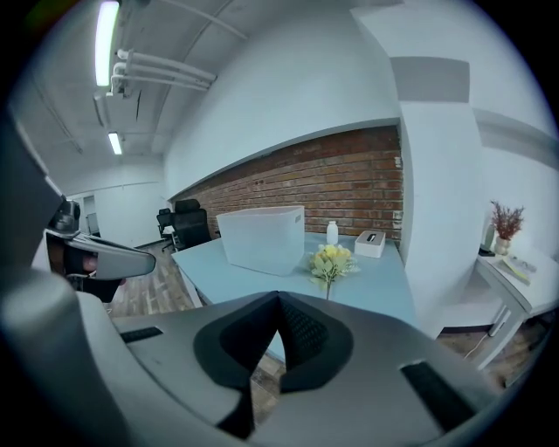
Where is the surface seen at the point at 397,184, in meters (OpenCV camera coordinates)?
(0.666, -0.211, 0.574)

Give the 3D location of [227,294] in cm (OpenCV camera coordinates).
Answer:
(-16.6, 23.4, 37.9)

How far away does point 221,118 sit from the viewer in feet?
3.750

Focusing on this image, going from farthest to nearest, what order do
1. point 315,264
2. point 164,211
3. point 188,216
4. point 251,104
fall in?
point 164,211, point 188,216, point 251,104, point 315,264

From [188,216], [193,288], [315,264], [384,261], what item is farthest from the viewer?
[188,216]

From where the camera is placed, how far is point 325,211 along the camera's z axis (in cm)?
87.5

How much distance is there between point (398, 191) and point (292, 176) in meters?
0.715

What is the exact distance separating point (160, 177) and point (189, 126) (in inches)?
107.33

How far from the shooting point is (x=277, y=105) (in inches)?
29.98

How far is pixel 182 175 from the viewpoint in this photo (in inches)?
83.47

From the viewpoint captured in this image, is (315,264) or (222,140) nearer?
(315,264)

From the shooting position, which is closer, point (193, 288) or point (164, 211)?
point (193, 288)

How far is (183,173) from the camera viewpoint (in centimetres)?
203.1

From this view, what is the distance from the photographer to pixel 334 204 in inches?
32.65

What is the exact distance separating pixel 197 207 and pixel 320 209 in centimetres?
155.2

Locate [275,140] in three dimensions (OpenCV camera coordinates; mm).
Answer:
(-23, -574, 843)

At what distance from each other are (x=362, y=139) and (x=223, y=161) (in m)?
1.249

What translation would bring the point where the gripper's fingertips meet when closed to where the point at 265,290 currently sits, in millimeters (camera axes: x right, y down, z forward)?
(-34, 165, 287)

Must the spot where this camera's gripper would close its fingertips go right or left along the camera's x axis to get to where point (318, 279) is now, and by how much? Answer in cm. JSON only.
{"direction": "right", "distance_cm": 13.8}

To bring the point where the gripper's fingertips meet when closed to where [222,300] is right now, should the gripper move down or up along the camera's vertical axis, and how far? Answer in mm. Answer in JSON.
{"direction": "down", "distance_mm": 188}

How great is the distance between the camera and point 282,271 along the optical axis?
0.456m

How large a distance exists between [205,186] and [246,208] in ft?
3.285

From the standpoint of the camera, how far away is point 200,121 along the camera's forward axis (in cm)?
141.8

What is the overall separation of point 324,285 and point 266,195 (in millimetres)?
926

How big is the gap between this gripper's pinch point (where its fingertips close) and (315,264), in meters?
0.326

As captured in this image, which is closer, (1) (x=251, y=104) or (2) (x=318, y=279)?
(2) (x=318, y=279)

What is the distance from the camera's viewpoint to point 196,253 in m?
0.735
